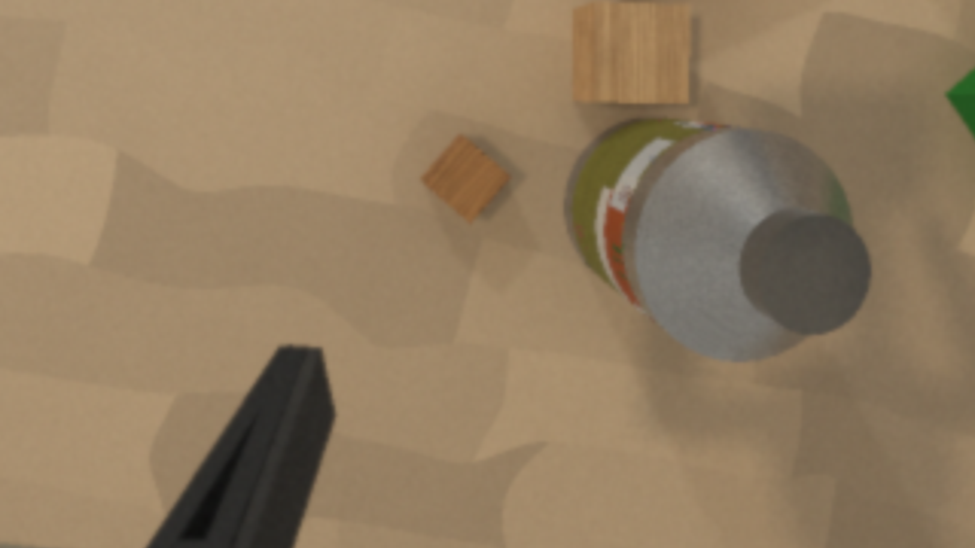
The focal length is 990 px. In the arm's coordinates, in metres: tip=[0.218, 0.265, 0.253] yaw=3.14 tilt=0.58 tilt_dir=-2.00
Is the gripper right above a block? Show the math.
Block: pixel (464, 178)
Going straight down, the gripper lands at: (476, 180)
Offset right in the picture: about -0.004 m
Offset up in the picture: about 0.001 m
Picture right, in the arm's axes = (cos(yaw), sin(yaw)) = (cos(3.14), sin(3.14)) = (-1.000, 0.002)
Picture up, in the arm's axes = (-sin(yaw), cos(yaw)) = (-0.002, -1.000)
Move = offset right * picture right + offset up * picture up = -0.004 * (-1.000, 0.002) + 0.001 * (-0.002, -1.000) = (0.004, -0.001) m
Goal = tip + move = (0.218, 0.265) + (0.004, -0.001) = (0.222, 0.264) m
Distance to move = sqrt(0.004^2 + (-0.001)^2) = 0.004 m
Lined up (within 0.02 m)? 0.004 < 0.02, so yes
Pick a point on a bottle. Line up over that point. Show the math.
Bottle: pixel (717, 235)
Going straight down, the gripper lands at: (476, 180)
Offset right in the picture: about 0.052 m
Offset up in the picture: about -0.005 m
Picture right, in the arm's axes = (cos(yaw), sin(yaw)) = (cos(3.14), sin(3.14)) = (-1.000, 0.002)
Picture up, in the arm's axes = (-sin(yaw), cos(yaw)) = (-0.002, -1.000)
Move = offset right * picture right + offset up * picture up = 0.052 * (-1.000, 0.002) + (-0.005) * (-0.002, -1.000) = (-0.052, 0.005) m
Goal = tip + move = (0.218, 0.265) + (-0.052, 0.005) = (0.166, 0.270) m
Distance to move = sqrt((-0.052)^2 + 0.005^2) = 0.052 m
Lined up to begin with (within 0.02 m)? 0.052 >= 0.02, so no
